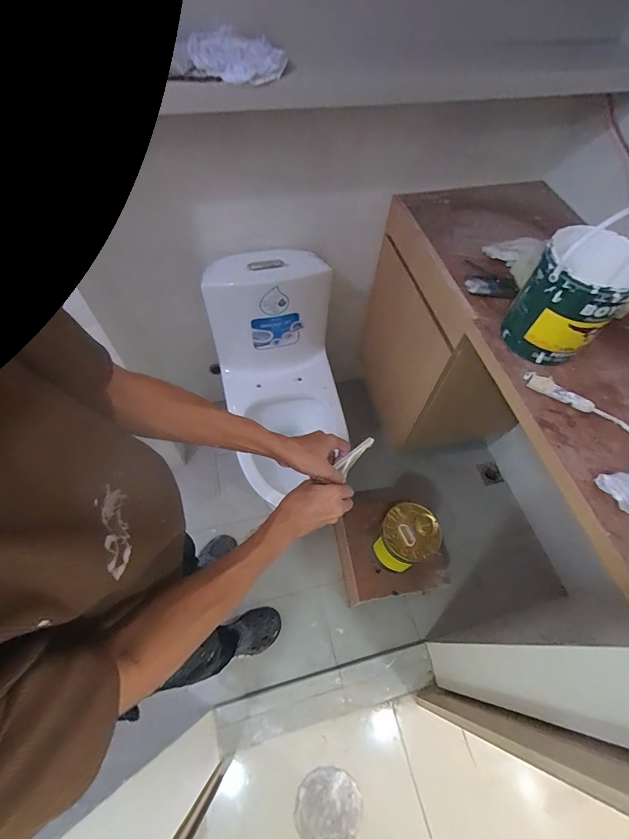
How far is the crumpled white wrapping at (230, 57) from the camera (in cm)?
63.7
